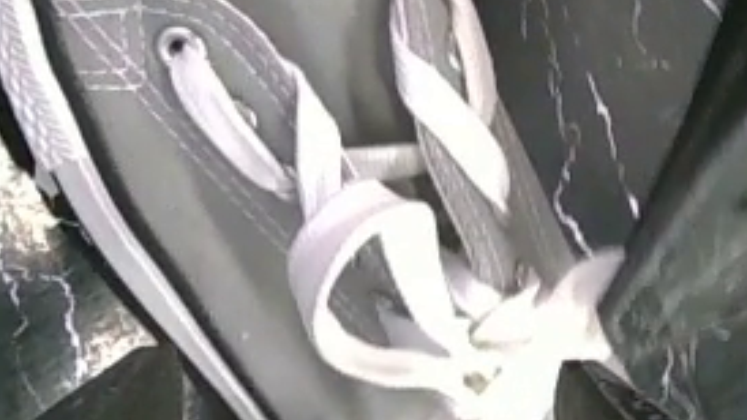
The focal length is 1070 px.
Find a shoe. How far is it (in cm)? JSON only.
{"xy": [249, 83], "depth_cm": 19.5}
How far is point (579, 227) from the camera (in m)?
0.297
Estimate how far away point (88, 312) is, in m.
0.230
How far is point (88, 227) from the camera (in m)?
0.214
